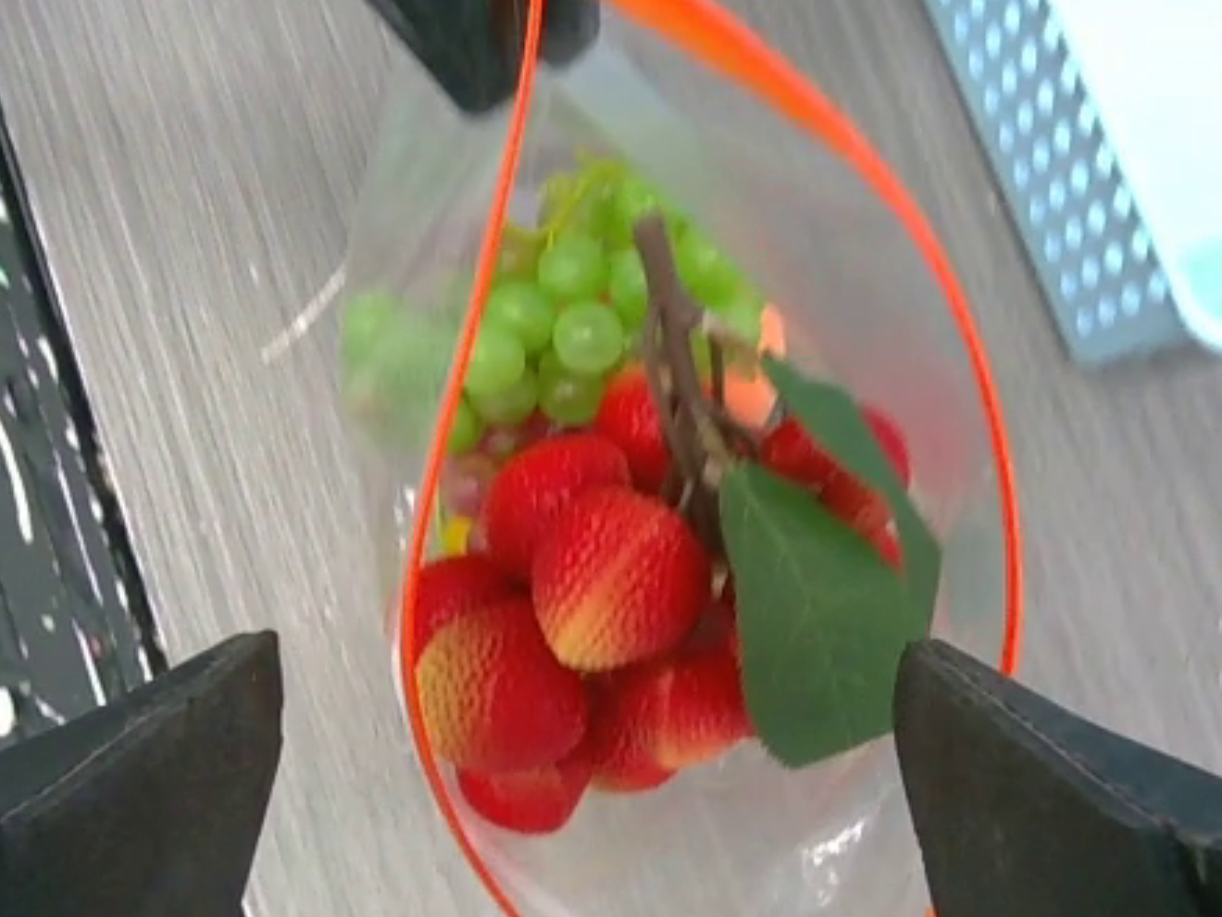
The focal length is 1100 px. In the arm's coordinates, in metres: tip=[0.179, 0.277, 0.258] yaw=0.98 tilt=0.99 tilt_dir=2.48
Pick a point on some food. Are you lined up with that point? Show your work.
Food: at (623, 573)
Where the gripper would land if it went straight down: (543, 658)
Offset right in the image ≈ 0.014 m
Offset up in the image ≈ 0.017 m
Image right, in the arm's axes = (cos(yaw), sin(yaw)) = (cos(0.98), sin(0.98)) = (0.557, 0.830)
Image up, in the arm's axes = (-sin(yaw), cos(yaw)) = (-0.830, 0.557)
Move = offset right × image right + offset up × image up = 0.014 × (0.557, 0.830) + 0.017 × (-0.830, 0.557) = (-0.006, 0.021) m
Target = tip + move = (0.179, 0.277) + (-0.006, 0.021) = (0.173, 0.298) m
Length of the move = √((-0.006)² + 0.021²) = 0.022 m
Lined up (within 0.02 m)? 0.022 ≥ 0.02, so no
